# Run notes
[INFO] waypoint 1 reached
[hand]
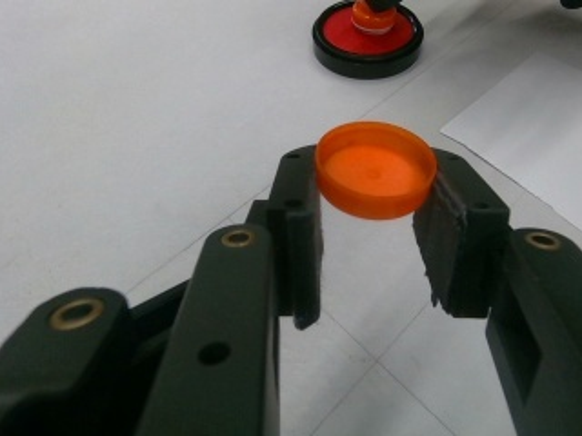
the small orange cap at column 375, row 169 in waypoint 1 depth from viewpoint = 105 mm
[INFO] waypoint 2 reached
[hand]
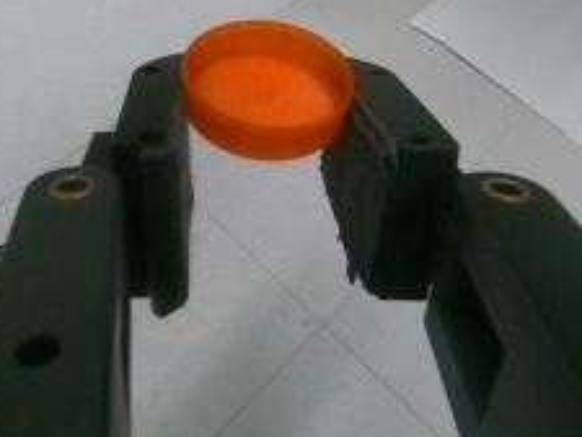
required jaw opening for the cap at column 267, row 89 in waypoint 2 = 32 mm
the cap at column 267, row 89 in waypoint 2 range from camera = 111 mm
